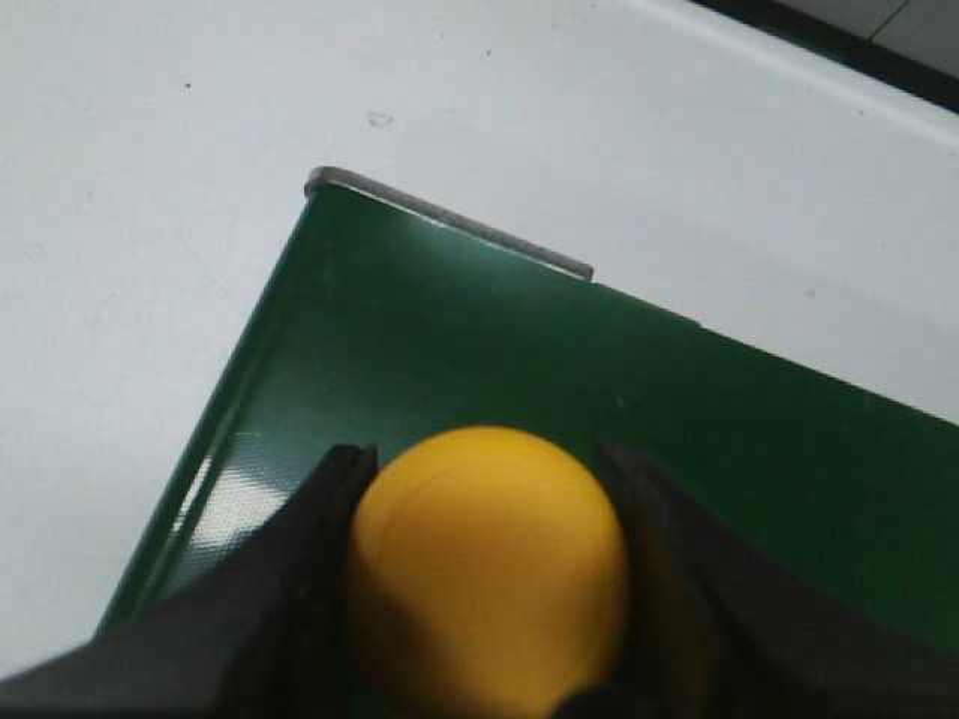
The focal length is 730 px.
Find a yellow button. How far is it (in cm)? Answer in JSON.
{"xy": [487, 583], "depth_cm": 9.6}
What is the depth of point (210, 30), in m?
0.281
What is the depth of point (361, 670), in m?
0.099
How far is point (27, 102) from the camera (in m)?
0.259
